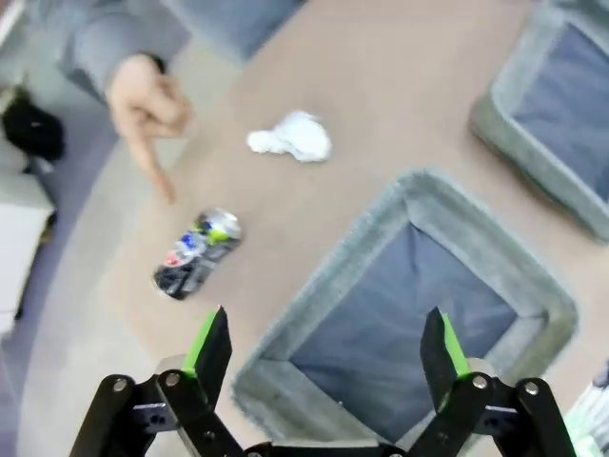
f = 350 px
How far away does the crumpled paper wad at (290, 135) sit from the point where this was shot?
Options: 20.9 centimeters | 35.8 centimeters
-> 35.8 centimeters
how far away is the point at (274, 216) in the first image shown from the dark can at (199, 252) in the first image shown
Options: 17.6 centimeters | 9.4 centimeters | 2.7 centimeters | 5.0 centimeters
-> 9.4 centimeters
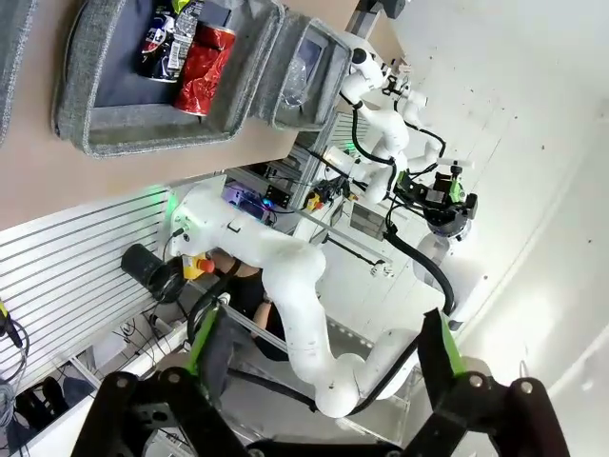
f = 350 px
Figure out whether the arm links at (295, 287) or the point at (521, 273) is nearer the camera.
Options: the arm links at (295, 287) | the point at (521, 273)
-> the arm links at (295, 287)
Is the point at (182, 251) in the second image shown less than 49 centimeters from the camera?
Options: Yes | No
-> No
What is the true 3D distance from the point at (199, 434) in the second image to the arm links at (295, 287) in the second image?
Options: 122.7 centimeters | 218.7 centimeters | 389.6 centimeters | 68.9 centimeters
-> 68.9 centimeters
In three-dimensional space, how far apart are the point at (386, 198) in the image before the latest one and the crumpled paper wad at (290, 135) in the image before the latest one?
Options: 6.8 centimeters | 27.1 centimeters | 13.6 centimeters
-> 13.6 centimeters
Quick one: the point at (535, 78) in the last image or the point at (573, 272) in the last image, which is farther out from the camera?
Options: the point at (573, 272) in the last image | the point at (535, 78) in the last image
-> the point at (535, 78) in the last image
